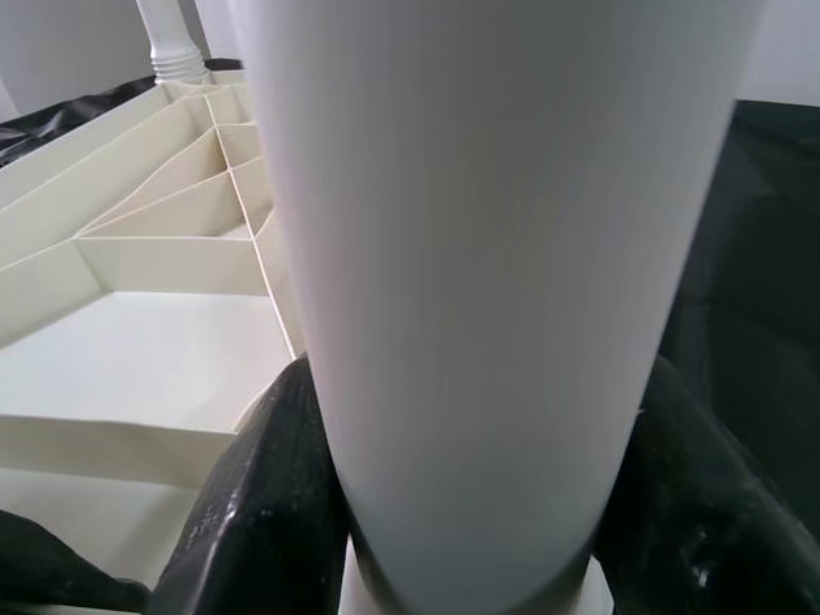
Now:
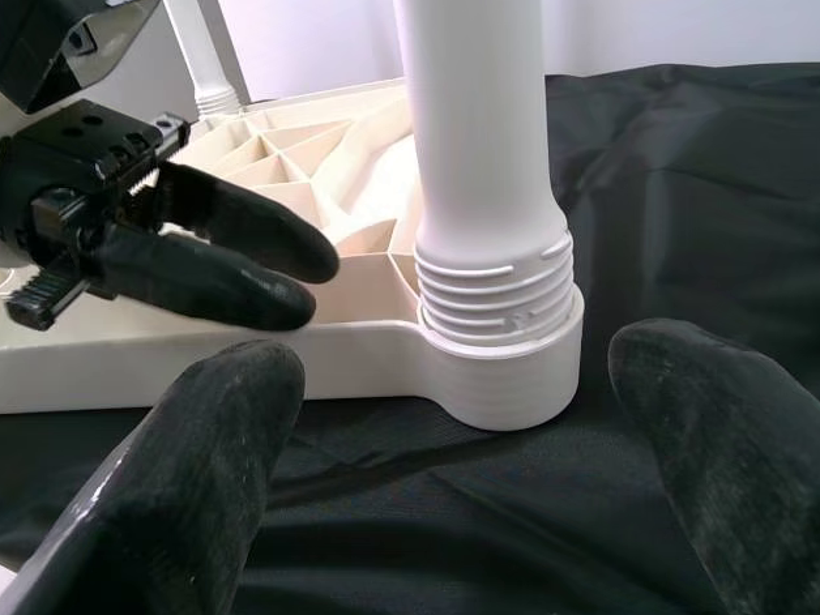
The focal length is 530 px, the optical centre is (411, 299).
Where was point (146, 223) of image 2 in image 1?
out of view
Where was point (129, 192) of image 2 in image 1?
out of view
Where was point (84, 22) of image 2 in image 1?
out of view
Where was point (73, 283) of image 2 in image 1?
out of view
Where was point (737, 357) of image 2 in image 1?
on the gripper
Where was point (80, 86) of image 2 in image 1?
out of view
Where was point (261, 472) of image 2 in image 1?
on the gripper
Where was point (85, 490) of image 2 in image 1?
on the gripper
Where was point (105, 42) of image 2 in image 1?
out of view
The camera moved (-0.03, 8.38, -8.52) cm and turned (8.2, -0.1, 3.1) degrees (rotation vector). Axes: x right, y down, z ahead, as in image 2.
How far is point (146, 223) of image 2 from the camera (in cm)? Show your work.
Match in image 1: out of view, so can't triangulate
Depth by eye ≈ 19.3 cm
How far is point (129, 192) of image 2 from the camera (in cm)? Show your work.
Match in image 1: out of view, so can't triangulate
Depth by eye ≈ 18.0 cm
